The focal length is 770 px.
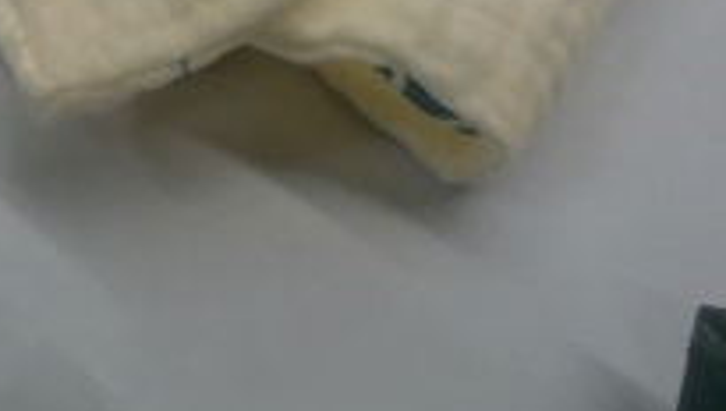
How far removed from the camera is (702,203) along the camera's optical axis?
0.420 feet

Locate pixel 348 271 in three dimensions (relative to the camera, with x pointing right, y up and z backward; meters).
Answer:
(-0.002, -0.010, -0.114)

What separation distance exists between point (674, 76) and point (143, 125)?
8.9 centimetres

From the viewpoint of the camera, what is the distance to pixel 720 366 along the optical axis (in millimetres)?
83

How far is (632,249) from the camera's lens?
0.122 m

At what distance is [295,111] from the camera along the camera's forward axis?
12.8cm

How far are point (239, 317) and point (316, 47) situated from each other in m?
0.039

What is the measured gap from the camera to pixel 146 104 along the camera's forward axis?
0.125 meters

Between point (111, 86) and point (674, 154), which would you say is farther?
point (674, 154)

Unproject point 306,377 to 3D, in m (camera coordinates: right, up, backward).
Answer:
(-0.008, -0.024, -0.105)

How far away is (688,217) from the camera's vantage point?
12.6cm

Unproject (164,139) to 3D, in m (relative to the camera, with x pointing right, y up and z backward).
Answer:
(-0.032, 0.011, -0.122)

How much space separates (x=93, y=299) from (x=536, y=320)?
63mm

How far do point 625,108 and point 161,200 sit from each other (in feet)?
0.254

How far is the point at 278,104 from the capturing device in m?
0.129

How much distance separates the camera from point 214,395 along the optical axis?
0.101 metres

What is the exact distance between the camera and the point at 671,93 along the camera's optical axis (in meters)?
0.140

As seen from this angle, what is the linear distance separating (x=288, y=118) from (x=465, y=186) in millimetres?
30

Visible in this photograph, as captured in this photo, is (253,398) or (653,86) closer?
(253,398)

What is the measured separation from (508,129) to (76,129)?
0.066 meters
